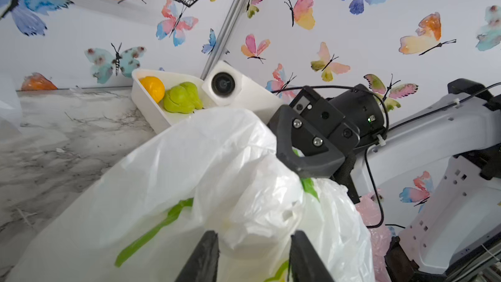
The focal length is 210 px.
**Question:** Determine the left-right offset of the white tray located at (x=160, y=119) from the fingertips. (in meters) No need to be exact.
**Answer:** 0.19 to the left

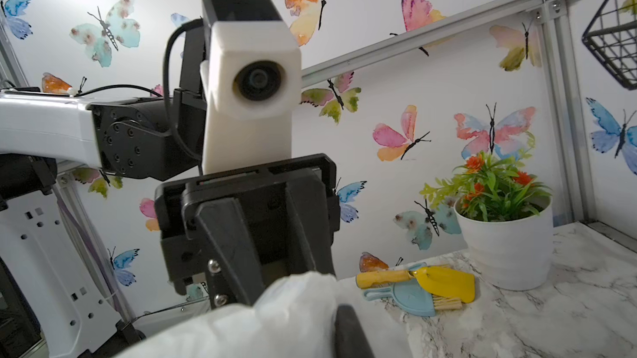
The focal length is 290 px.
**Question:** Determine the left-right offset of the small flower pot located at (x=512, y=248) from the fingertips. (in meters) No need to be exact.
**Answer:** 0.27 to the right

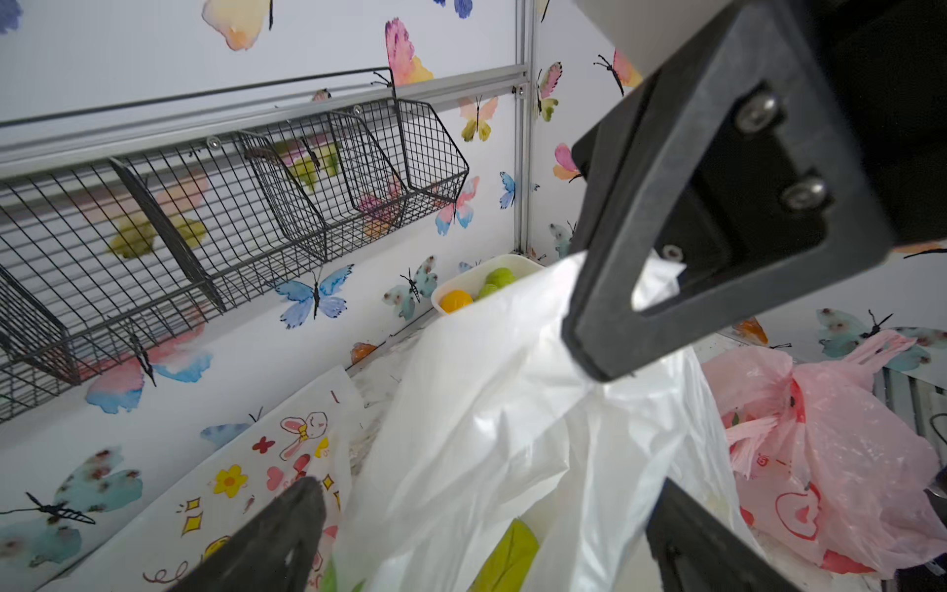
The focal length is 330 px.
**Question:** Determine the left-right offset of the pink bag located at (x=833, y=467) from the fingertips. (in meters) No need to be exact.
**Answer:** 0.35 to the right

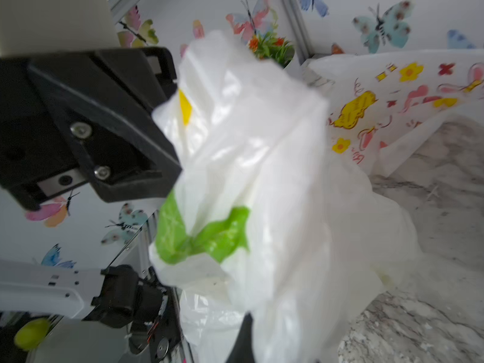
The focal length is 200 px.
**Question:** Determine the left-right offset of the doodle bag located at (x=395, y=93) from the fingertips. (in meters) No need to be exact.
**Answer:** 0.22 to the right

